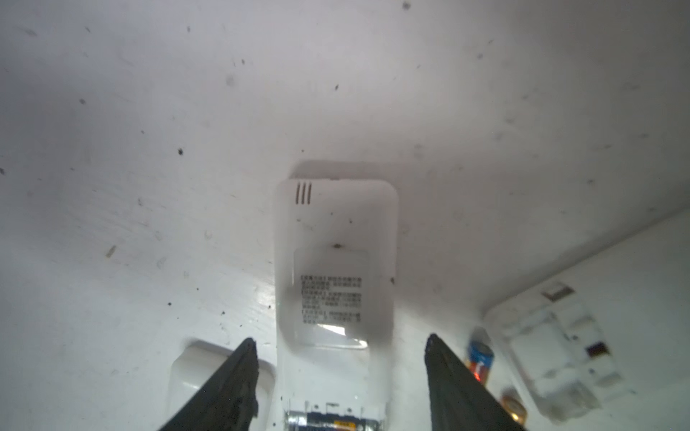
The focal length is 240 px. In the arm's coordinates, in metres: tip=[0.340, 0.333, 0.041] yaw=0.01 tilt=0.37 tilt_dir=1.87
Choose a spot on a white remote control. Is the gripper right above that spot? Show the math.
White remote control: pixel (336, 242)
Spot straight below the gripper: (344, 331)
Gap right in the image: about -0.004 m
Gap up in the image: about 0.037 m
Image right, in the arm's axes = (cos(yaw), sin(yaw)) = (cos(0.01), sin(0.01)) = (1.000, 0.010)
Image up, in the arm's axes = (-sin(yaw), cos(yaw)) = (-0.010, 1.000)
Move = gap right * image right + gap up * image up = -0.004 * (1.000, 0.010) + 0.037 * (-0.010, 1.000) = (-0.004, 0.037) m
New position = tip + move = (0.340, 0.333) + (-0.004, 0.037) = (0.336, 0.370) m
Length of the move = sqrt((-0.004)^2 + 0.037^2) = 0.037 m
Lined up (within 0.02 m)? 0.037 >= 0.02, so no
